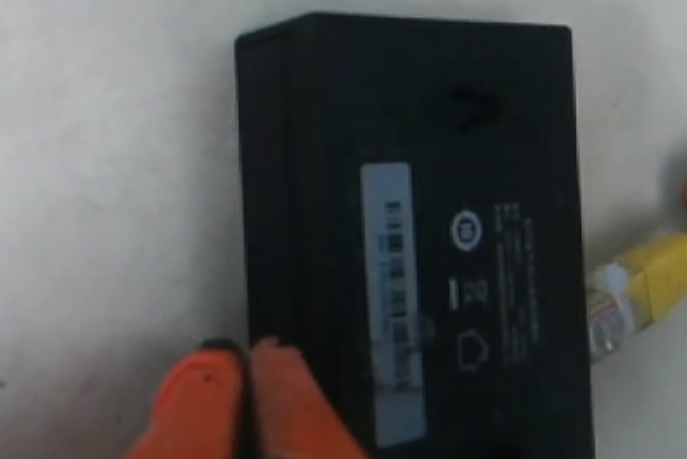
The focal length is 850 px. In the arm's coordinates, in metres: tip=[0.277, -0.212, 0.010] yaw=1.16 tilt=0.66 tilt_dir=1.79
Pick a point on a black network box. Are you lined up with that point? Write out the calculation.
Black network box: at (452, 144)
Spot straight below the gripper: (208, 384)
Error right in the image: about 0.030 m
Error up in the image: about 0.037 m
Image right, in the arm's axes = (cos(yaw), sin(yaw)) = (cos(1.16), sin(1.16)) = (0.399, 0.917)
Image up, in the arm's axes = (-sin(yaw), cos(yaw)) = (-0.917, 0.399)
Move = error right * image right + error up * image up = 0.030 * (0.399, 0.917) + 0.037 * (-0.917, 0.399) = (-0.022, 0.042) m
Goal = tip + move = (0.277, -0.212) + (-0.022, 0.042) = (0.255, -0.170) m
Length of the move = sqrt((-0.022)^2 + 0.042^2) = 0.047 m
Lined up (within 0.02 m)? 0.047 >= 0.02, so no
